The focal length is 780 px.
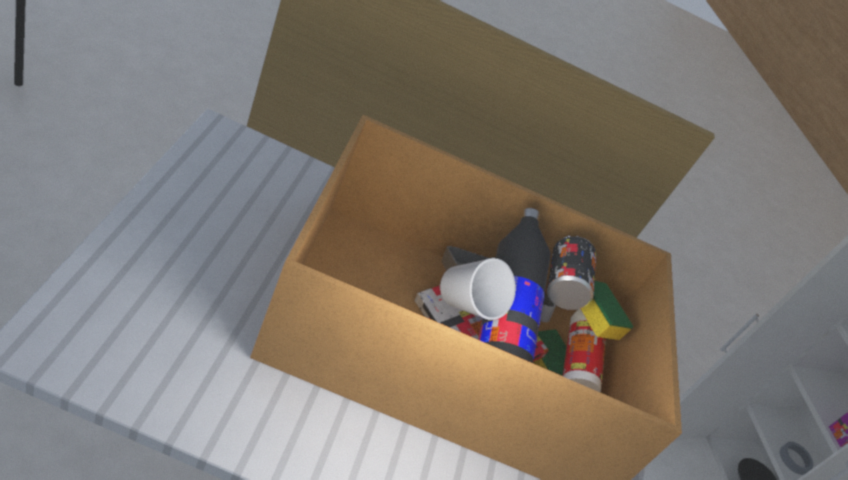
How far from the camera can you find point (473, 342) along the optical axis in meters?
1.070

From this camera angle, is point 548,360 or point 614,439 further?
point 548,360

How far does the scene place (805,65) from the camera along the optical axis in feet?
15.749

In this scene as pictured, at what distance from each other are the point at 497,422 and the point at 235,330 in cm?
42.6

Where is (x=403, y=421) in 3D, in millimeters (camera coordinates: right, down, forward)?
(-32, 280, 1207)

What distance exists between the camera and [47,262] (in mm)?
2152

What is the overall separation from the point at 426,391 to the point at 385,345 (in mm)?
104

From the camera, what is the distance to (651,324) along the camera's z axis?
1325mm

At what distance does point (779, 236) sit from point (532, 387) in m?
3.076

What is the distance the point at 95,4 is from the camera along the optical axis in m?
3.047

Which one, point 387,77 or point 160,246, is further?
point 387,77

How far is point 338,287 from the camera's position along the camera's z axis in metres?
1.054

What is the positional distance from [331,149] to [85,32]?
4.814 feet

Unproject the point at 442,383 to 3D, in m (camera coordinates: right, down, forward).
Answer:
(0.027, 0.208, 1.133)

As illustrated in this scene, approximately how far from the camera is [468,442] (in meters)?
1.206

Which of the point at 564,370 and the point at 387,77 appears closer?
the point at 564,370

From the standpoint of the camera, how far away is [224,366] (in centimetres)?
116.3
